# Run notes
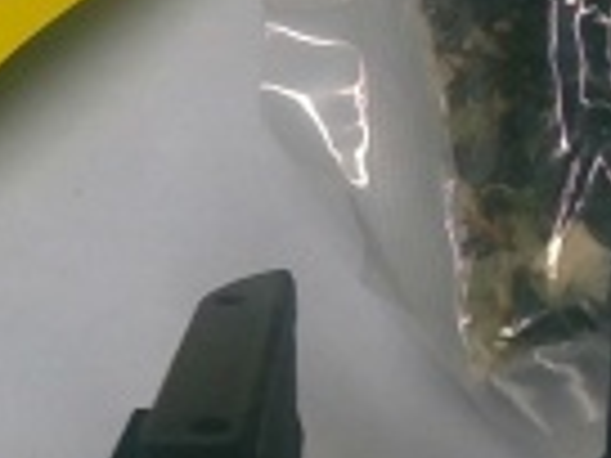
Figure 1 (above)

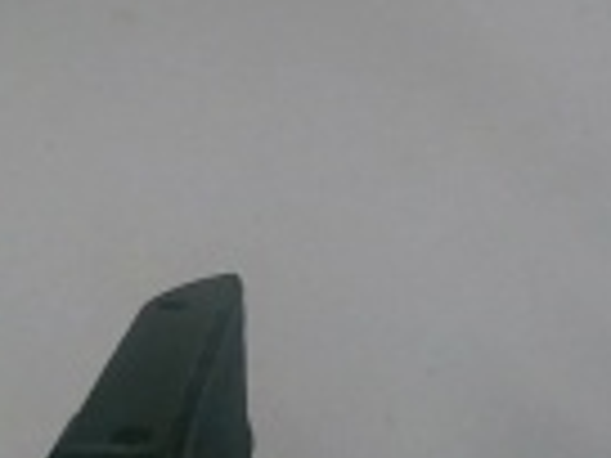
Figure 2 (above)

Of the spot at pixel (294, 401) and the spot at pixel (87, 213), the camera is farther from the spot at pixel (87, 213).
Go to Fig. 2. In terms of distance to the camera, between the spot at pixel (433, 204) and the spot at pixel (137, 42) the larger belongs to the spot at pixel (137, 42).
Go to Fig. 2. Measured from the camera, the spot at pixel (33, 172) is 214 mm away.
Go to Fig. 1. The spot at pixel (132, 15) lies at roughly 179 mm from the camera.
